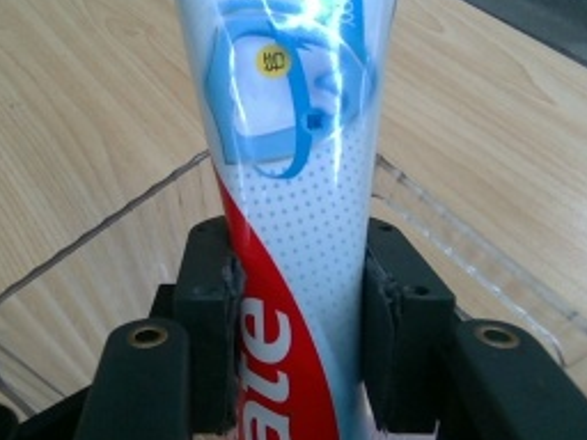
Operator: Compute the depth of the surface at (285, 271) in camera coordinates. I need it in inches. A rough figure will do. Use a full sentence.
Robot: The distance from the camera to the surface at (285, 271) is 3 in.
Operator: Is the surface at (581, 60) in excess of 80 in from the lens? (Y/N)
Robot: N
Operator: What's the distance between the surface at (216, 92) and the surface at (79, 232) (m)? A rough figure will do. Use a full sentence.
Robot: The actual distance between the surface at (216, 92) and the surface at (79, 232) is close to 0.18 m.
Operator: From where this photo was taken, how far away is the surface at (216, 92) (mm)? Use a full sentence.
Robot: The depth of the surface at (216, 92) is 73 mm.
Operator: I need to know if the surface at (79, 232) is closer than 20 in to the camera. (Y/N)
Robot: Y
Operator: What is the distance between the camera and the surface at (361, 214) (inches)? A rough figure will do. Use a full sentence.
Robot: Along the camera's viewing axis, the surface at (361, 214) is 3 in out.
